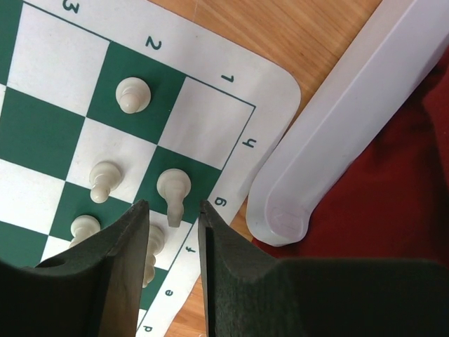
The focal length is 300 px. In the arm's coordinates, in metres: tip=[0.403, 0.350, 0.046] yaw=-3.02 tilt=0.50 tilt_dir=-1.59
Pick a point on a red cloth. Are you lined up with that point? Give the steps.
Red cloth: at (401, 208)
Where the gripper would land: (172, 200)
Gap right in the image ≈ 0.095 m
Gap up in the image ≈ 0.010 m (measured parallel to the ground, though from here the point appears below the landing spot)
Image right, in the arm's axes = (cos(yaw), sin(yaw)) = (cos(-3.02), sin(-3.02)) = (-0.993, -0.121)
Image up, in the arm's axes = (-sin(yaw), cos(yaw)) = (0.121, -0.993)
Move = gap right × image right + gap up × image up = 0.095 × (-0.993, -0.121) + 0.010 × (0.121, -0.993) = (-0.093, -0.021) m
Target = tip + move = (0.403, 0.350) + (-0.093, -0.021) = (0.310, 0.329) m
Distance to move = √((-0.093)² + (-0.021)²) = 0.095 m
Lined up (within 0.02 m)? 0.095 ≥ 0.02, so no
